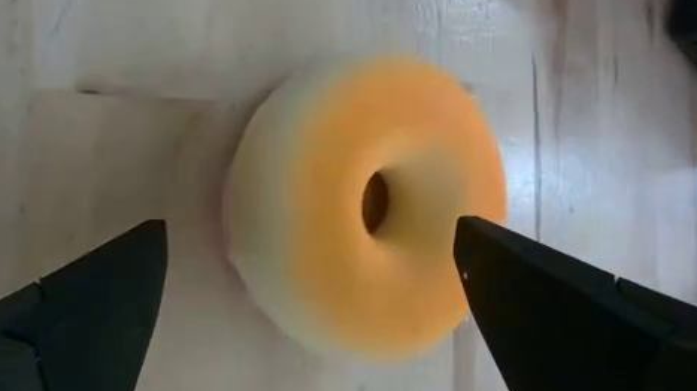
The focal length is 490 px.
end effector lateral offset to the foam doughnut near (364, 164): 1.1 cm right
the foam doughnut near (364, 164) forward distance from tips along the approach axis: 1.7 cm
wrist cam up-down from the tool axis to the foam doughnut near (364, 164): 1.3 cm up
